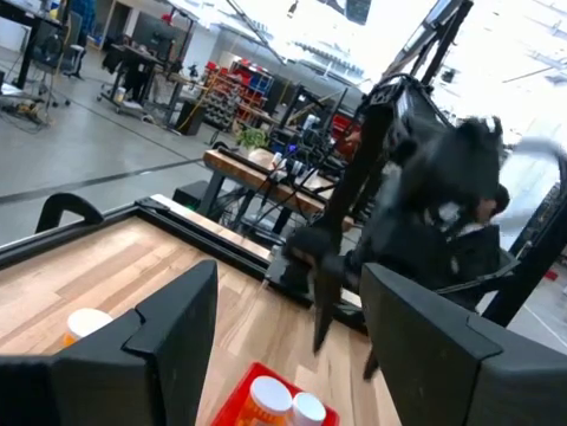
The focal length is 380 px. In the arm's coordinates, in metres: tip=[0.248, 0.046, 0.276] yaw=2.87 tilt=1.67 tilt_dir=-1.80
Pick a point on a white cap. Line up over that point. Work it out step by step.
White cap: at (302, 402)
Going straight down, the gripper lands: below the image
Gap right in the image ≈ 0.128 m
Gap up in the image ≈ 0.237 m
Image right, in the arm's axes = (cos(yaw), sin(yaw)) = (cos(2.87), sin(2.87)) = (-0.963, 0.268)
Image up, in the arm's axes = (-sin(yaw), cos(yaw)) = (-0.268, -0.963)
Move = gap right * image right + gap up * image up = 0.128 * (-0.963, 0.268) + 0.237 * (-0.268, -0.963) = (-0.187, -0.194) m
New position = tip + move = (0.248, 0.046) + (-0.187, -0.194) = (0.061, -0.148) m
Length of the move = sqrt((-0.187)^2 + (-0.194)^2) = 0.269 m
Lined up to begin with (within 0.02 m)? 0.269 >= 0.02, so no
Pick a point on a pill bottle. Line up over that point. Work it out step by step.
Pill bottle: at (266, 408)
Going straight down, the gripper lands: below the image
Gap right in the image ≈ 0.089 m
Gap up in the image ≈ 0.218 m
Image right, in the arm's axes = (cos(yaw), sin(yaw)) = (cos(2.87), sin(2.87)) = (-0.963, 0.268)
Image up, in the arm's axes = (-sin(yaw), cos(yaw)) = (-0.268, -0.963)
Move = gap right * image right + gap up * image up = 0.089 * (-0.963, 0.268) + 0.218 * (-0.268, -0.963) = (-0.144, -0.186) m
New position = tip + move = (0.248, 0.046) + (-0.144, -0.186) = (0.104, -0.140) m
Length of the move = sqrt((-0.144)^2 + (-0.186)^2) = 0.235 m
Lined up to begin with (within 0.02 m)? 0.235 >= 0.02, so no
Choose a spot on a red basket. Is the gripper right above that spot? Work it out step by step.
Red basket: at (259, 370)
Going straight down, the gripper lands: below the image
Gap right in the image ≈ 0.084 m
Gap up in the image ≈ 0.281 m
Image right, in the arm's axes = (cos(yaw), sin(yaw)) = (cos(2.87), sin(2.87)) = (-0.963, 0.268)
Image up, in the arm's axes = (-sin(yaw), cos(yaw)) = (-0.268, -0.963)
Move = gap right * image right + gap up * image up = 0.084 * (-0.963, 0.268) + 0.281 * (-0.268, -0.963) = (-0.156, -0.248) m
New position = tip + move = (0.248, 0.046) + (-0.156, -0.248) = (0.092, -0.202) m
Length of the move = sqrt((-0.156)^2 + (-0.248)^2) = 0.293 m
Lined up (within 0.02 m)? 0.293 >= 0.02, so no
